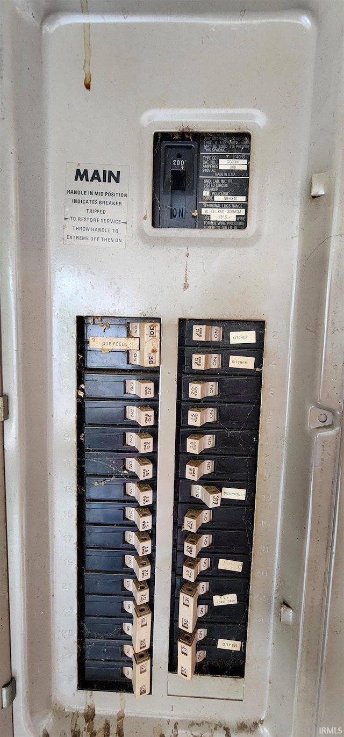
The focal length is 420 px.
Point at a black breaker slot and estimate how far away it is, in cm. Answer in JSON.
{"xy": [118, 499], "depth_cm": 41.9}
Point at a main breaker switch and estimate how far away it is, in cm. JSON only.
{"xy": [177, 183], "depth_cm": 38.4}
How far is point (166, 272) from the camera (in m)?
0.39
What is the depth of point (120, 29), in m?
0.37
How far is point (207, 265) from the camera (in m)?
0.39
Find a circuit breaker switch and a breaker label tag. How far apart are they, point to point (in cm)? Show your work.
Circuit breaker switch: pixel (138, 626), depth ≈ 41.1 cm
Breaker label tag: pixel (96, 204), depth ≈ 38.4 cm
Offset in the image plane ≈ 40.8 cm
Depth offset = 41.1 - 38.4 = 2.7 cm
Straight-line distance = √(offset in the image plane² + depth offset²) = √(40.8² + 2.7²) = 40.9 cm
